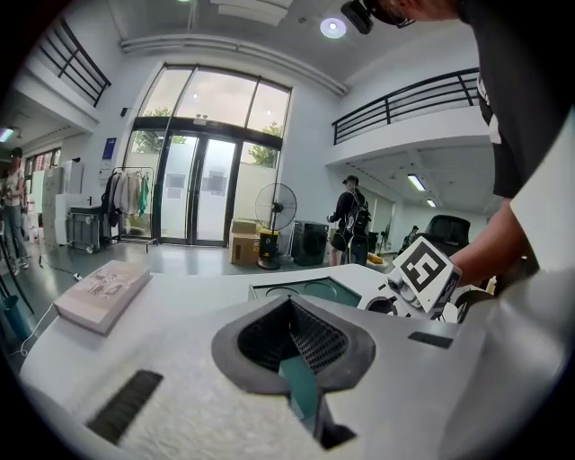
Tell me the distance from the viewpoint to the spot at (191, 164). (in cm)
237.5 centimeters.

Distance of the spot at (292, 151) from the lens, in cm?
300.1 centimeters.

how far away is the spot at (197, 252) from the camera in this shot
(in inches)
95.9 inches.

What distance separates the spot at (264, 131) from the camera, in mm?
2866 millimeters.

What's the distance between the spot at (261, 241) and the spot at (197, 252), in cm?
135.5 centimeters.

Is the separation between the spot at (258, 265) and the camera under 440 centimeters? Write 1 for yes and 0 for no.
1

